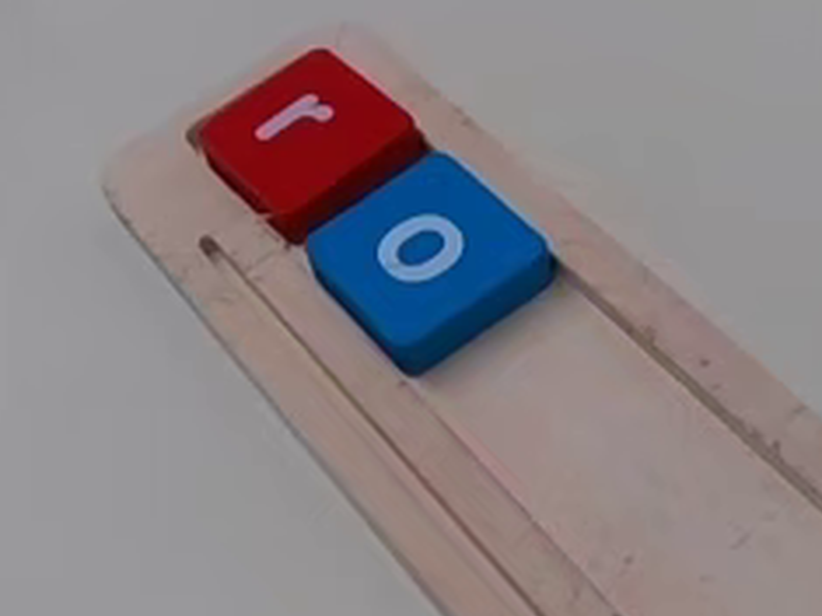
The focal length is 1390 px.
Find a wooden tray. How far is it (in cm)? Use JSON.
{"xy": [662, 547], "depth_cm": 21.3}
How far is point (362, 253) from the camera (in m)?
0.249
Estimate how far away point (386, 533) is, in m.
0.225
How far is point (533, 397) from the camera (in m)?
0.233
